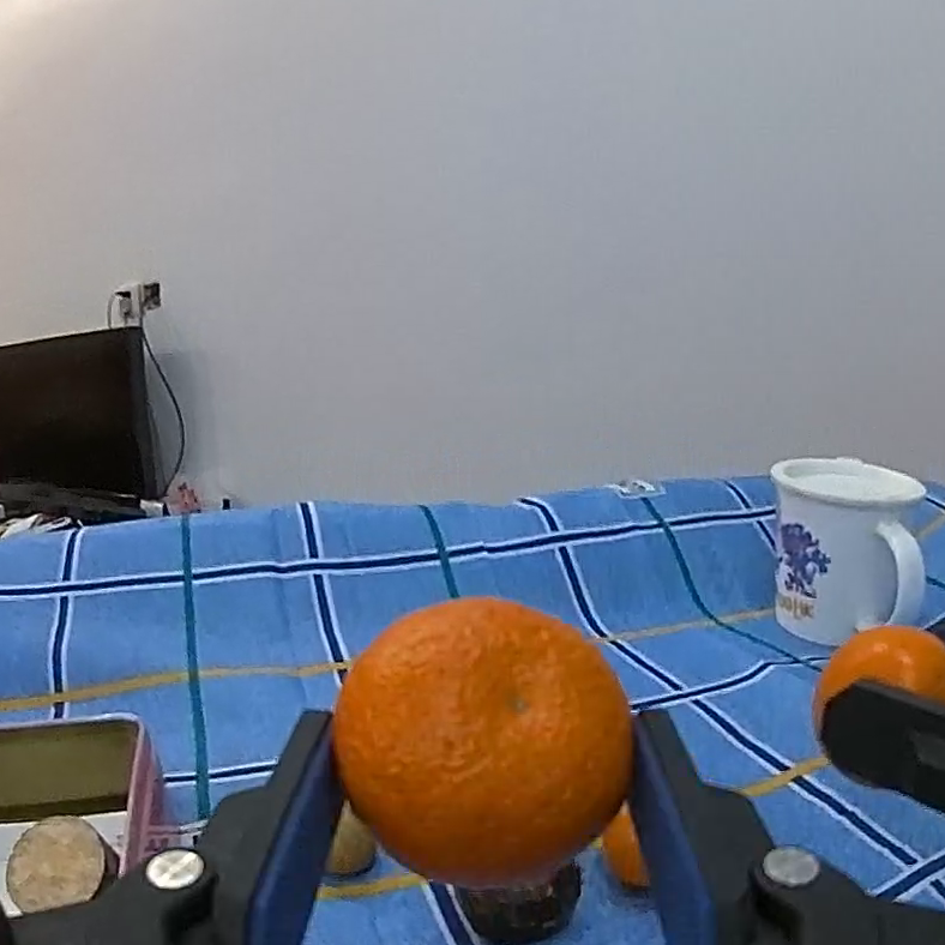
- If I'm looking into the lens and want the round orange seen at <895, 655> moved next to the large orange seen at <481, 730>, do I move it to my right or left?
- Right.
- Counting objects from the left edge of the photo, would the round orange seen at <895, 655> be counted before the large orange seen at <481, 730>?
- No.
